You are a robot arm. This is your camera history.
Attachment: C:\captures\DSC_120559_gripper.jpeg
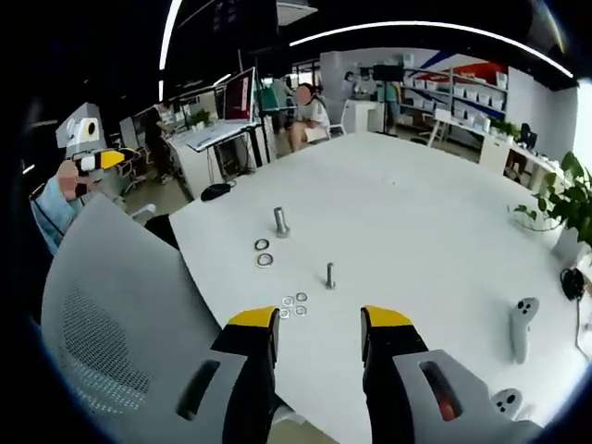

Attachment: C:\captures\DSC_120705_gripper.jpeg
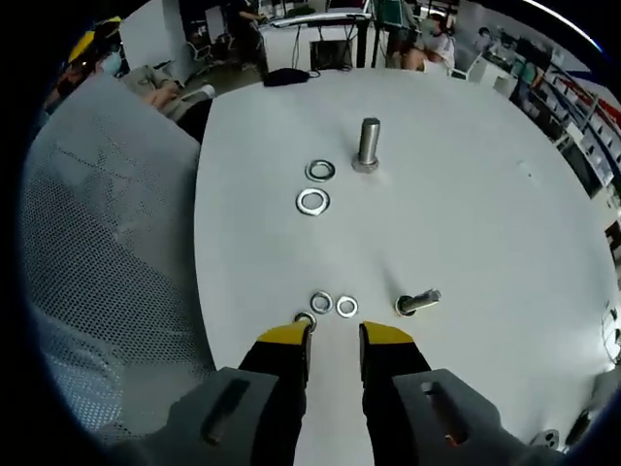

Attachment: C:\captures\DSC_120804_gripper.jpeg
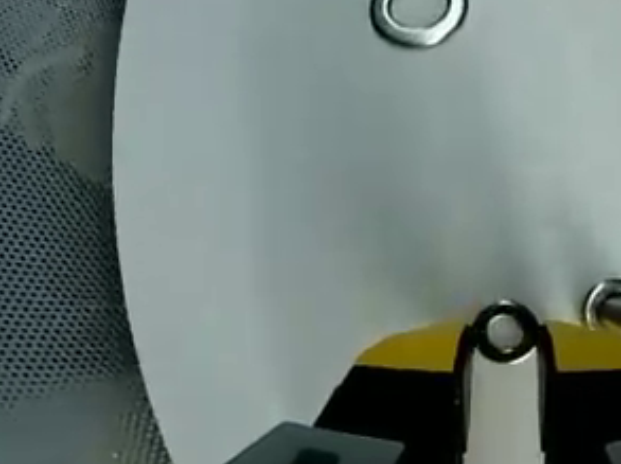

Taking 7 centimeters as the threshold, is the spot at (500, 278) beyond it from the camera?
Yes.

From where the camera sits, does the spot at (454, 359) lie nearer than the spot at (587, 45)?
Yes.

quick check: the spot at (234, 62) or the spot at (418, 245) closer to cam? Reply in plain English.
In the depth comparison of the spot at (234, 62) and the spot at (418, 245), the closer one is the spot at (418, 245).

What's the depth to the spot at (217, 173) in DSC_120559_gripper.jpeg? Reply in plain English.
The camera is separated from the spot at (217, 173) in DSC_120559_gripper.jpeg by 202.5 centimeters.

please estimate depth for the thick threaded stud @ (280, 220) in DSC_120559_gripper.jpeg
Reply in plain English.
The camera depth at the thick threaded stud @ (280, 220) in DSC_120559_gripper.jpeg is 40.1 centimeters.

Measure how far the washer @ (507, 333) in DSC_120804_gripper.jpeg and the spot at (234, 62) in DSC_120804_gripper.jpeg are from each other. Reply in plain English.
The Euclidean distance from the washer @ (507, 333) in DSC_120804_gripper.jpeg to the spot at (234, 62) in DSC_120804_gripper.jpeg measures 14.1 centimeters.

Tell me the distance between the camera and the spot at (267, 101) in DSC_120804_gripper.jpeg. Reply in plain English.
The spot at (267, 101) in DSC_120804_gripper.jpeg lies at roughly 16.3 centimeters from the camera.

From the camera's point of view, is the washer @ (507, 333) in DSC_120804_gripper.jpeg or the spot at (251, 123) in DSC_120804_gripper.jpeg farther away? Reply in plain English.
Given the spot at (251, 123) in DSC_120804_gripper.jpeg and the washer @ (507, 333) in DSC_120804_gripper.jpeg, the farther one from the lens is the spot at (251, 123) in DSC_120804_gripper.jpeg.

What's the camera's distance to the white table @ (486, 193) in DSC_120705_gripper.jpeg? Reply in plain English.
The white table @ (486, 193) in DSC_120705_gripper.jpeg has a depth from the camera of 23.0 centimeters.

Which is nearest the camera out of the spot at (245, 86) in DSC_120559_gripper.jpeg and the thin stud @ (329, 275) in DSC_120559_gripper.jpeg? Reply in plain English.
Between the spot at (245, 86) in DSC_120559_gripper.jpeg and the thin stud @ (329, 275) in DSC_120559_gripper.jpeg, the one that comes first in depth is the thin stud @ (329, 275) in DSC_120559_gripper.jpeg.

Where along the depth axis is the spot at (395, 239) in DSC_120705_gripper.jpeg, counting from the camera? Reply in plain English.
The spot at (395, 239) in DSC_120705_gripper.jpeg sits 20.0 centimeters from the camera.

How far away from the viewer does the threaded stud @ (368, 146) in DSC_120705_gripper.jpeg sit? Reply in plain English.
The distance from the camera to the threaded stud @ (368, 146) in DSC_120705_gripper.jpeg is 21.2 centimeters.

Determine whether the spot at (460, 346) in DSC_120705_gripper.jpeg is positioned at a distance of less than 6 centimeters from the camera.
No.

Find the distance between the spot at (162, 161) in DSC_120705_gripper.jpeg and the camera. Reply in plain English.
The camera sees the spot at (162, 161) in DSC_120705_gripper.jpeg at a depth of 21.7 centimeters.

